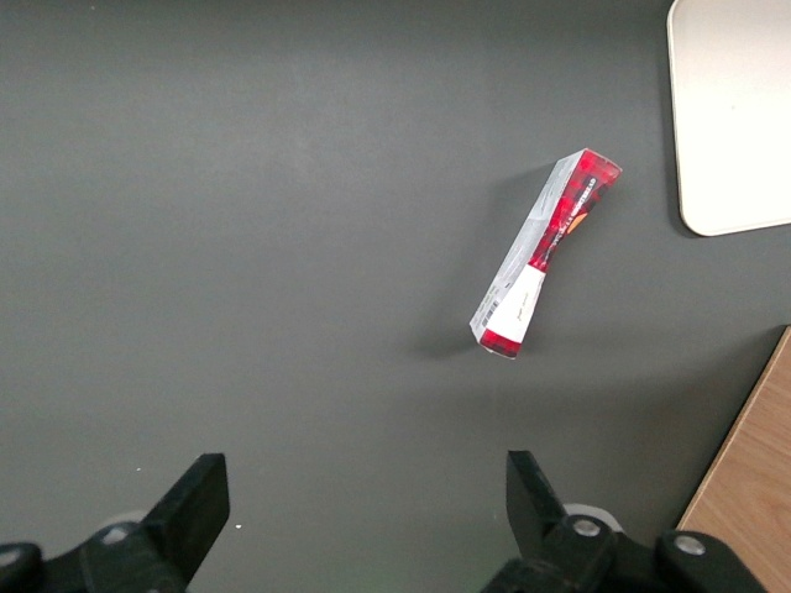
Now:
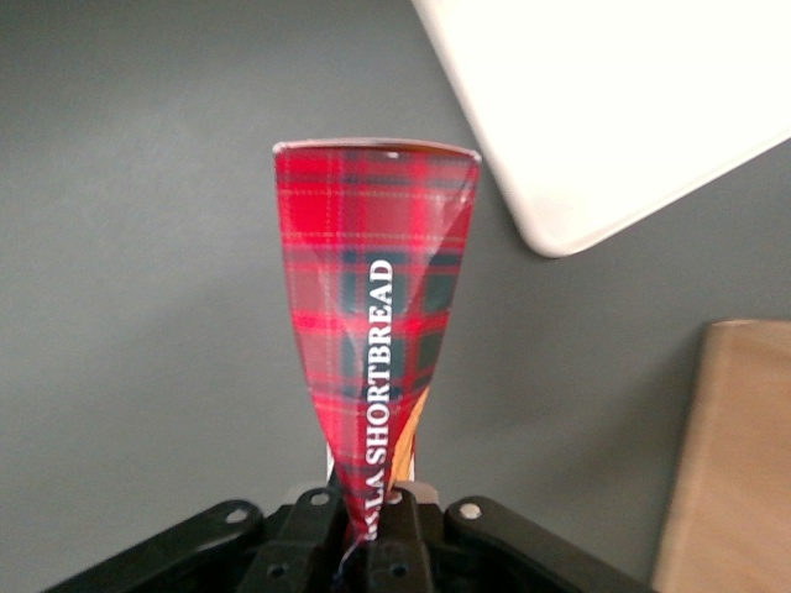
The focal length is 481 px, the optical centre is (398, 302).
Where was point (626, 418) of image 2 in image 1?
[704, 370]
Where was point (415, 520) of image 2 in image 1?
on the gripper
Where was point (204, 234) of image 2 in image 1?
[480, 138]
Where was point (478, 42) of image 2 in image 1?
[695, 79]
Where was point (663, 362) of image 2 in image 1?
[744, 338]
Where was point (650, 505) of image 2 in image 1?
[699, 447]
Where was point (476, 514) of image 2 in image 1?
on the gripper
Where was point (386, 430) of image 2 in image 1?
moved
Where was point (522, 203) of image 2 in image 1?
[686, 190]
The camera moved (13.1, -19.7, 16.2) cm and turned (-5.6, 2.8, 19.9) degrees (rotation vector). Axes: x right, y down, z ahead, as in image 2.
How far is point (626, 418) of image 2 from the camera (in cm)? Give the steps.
Same point in image 1: (704, 370)
Lens distortion: small
Without the rotation = (704, 370) rotated by (5.6, -2.8, -19.9) degrees = (670, 221)
Parallax in y = 221 - 418 = -197 px
Pixels from centre = 221 - 302 = -81 px
Depth = (focal length * move down - pixels from centre * move ahead) / parallax = (481 * (-19.7) - (-81) * 16.2) / (-197) = (-9475.7 - (-1312.2)) / (-197) = -8163.5 / (-197) = 41.4 cm
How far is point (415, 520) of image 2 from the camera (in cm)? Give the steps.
Same point in image 1: it moves with the camera, so can't triangulate
Depth: about 10.7 cm
